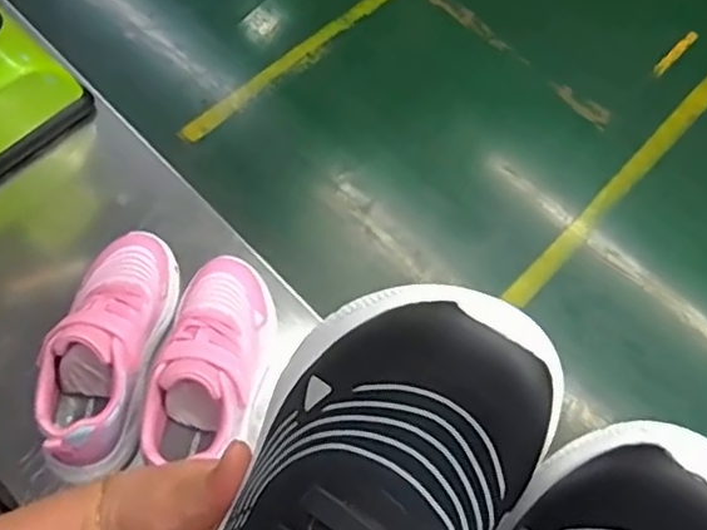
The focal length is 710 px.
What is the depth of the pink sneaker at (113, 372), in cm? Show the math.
Edges: (136, 231), (65, 482)
True span across the view ≈ 20.5 cm
Apparent span = sqrt((136 - 65)^2 + (482 - 231)^2) = 261 px
Depth = focal length * true span / apparent span = 710 * 20.5 / 261 = 55.8 cm
